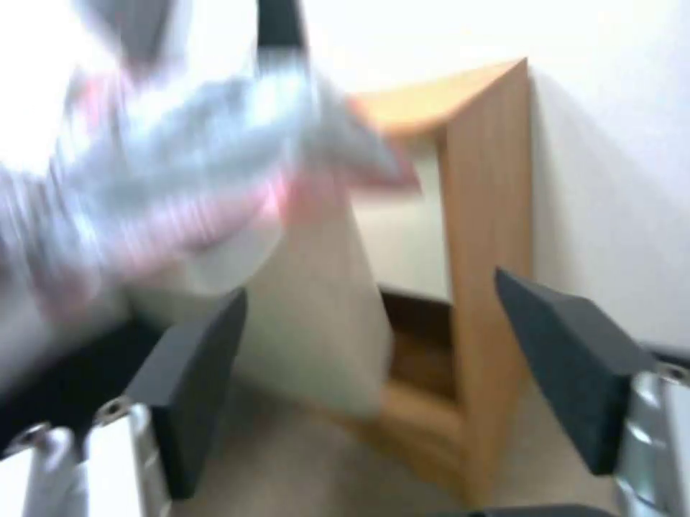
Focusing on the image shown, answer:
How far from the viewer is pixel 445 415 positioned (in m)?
0.581

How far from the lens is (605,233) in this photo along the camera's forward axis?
2.028 feet

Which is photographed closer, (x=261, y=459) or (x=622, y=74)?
(x=622, y=74)

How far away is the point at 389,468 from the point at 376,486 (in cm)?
3.7

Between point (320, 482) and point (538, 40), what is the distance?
0.695 m

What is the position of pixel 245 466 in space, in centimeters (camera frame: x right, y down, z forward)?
(-20.9, 32.4, 72.0)

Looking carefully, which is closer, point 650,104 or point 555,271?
point 650,104

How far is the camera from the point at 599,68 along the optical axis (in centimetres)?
53.9

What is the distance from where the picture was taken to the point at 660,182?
1.796ft

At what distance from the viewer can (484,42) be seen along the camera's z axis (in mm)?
619

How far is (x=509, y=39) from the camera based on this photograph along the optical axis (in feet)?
1.950

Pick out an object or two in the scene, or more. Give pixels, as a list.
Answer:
- trash can (316, 317)

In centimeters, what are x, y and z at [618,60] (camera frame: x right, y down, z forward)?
(41.1, -22.5, 52.3)

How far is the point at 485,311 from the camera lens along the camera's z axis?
18.79 inches

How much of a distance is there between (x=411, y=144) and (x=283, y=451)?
56.6 centimetres

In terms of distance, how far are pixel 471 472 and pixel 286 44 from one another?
2.464 feet

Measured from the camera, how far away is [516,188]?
0.573 metres
